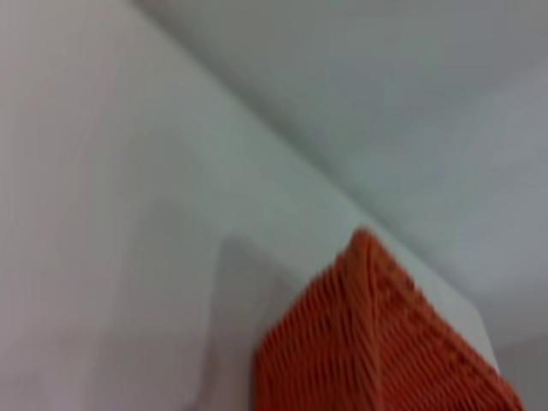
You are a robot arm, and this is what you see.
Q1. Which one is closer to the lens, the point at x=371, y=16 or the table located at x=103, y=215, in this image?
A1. The table located at x=103, y=215.

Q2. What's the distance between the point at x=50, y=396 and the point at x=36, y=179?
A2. Approx. 9.7 cm.

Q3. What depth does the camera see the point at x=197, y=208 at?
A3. Approx. 32.9 cm.

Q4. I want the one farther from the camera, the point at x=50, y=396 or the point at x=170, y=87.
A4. The point at x=170, y=87.

